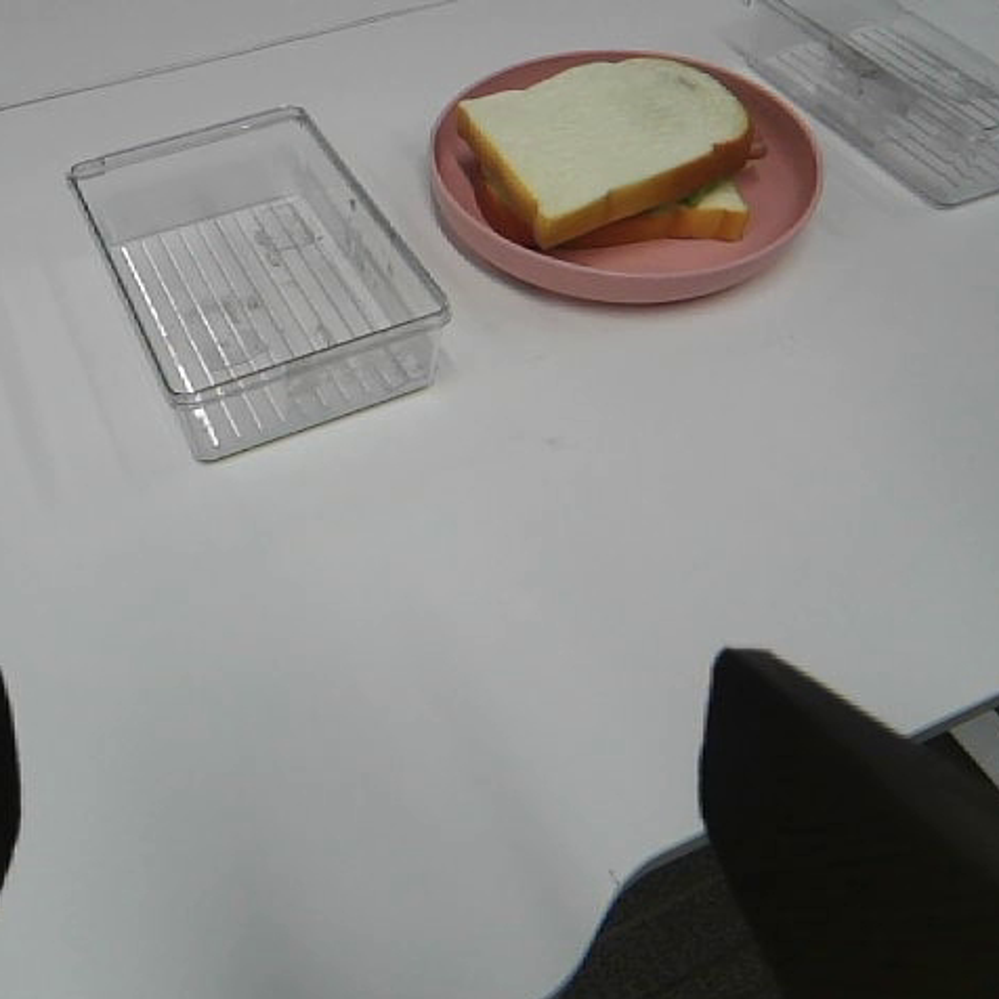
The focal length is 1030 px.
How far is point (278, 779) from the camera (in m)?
0.37
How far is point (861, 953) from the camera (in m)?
0.09
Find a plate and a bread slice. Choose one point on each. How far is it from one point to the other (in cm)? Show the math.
Plate: pixel (657, 271), depth ≈ 53.8 cm
Bread slice: pixel (605, 141), depth ≈ 53.5 cm
Gap across the image ≈ 7.2 cm
Depth gap = 53.8 - 53.5 = 0.3 cm
Straight-line distance = √(gap across the image² + depth gap²) = √(7.2² + 0.3²) = 7.2 cm
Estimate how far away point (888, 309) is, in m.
0.52
